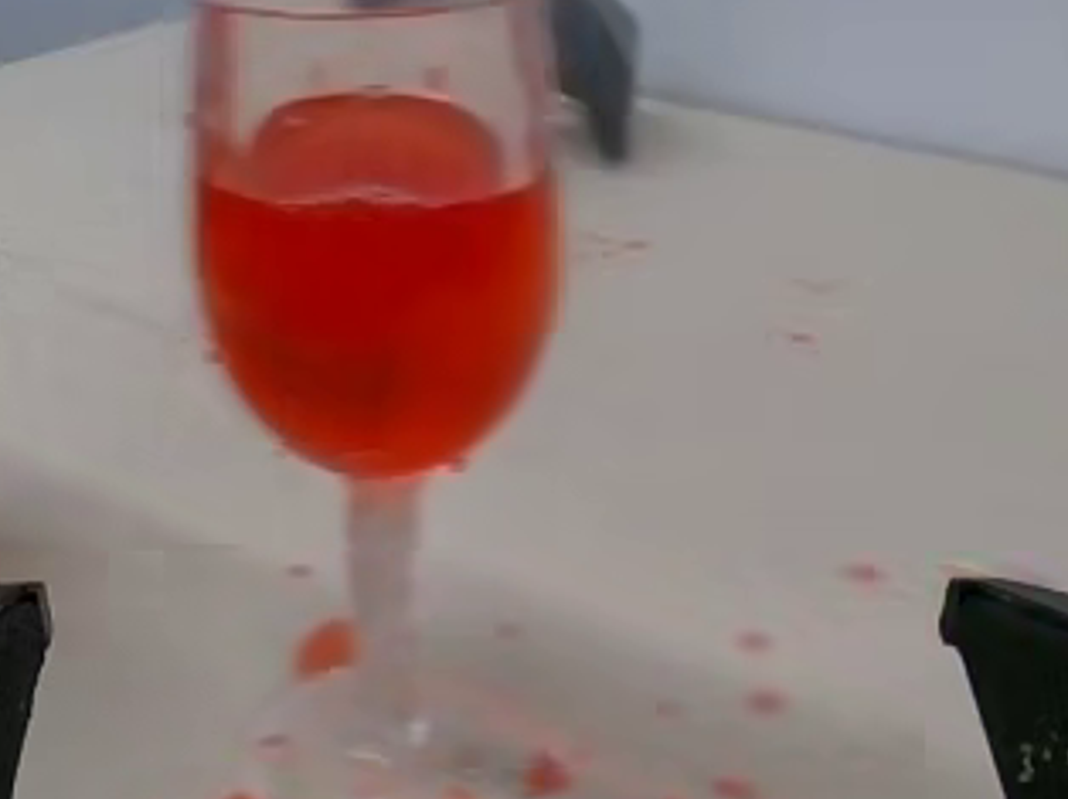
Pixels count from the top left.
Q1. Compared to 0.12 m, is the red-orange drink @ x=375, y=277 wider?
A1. no

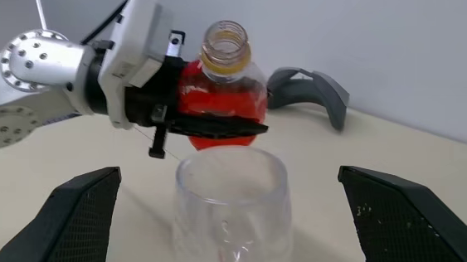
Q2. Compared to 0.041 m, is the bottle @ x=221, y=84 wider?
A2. yes

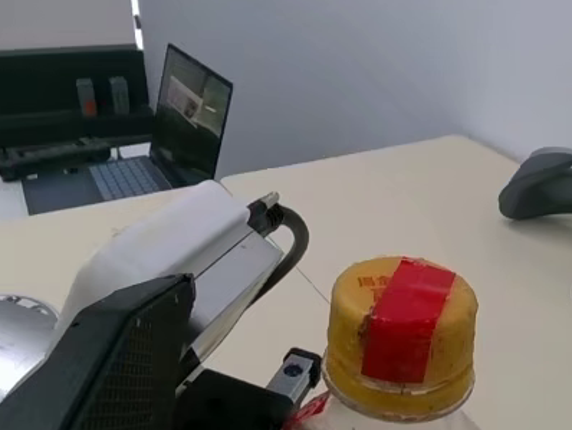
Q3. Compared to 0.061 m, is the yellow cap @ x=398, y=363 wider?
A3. no

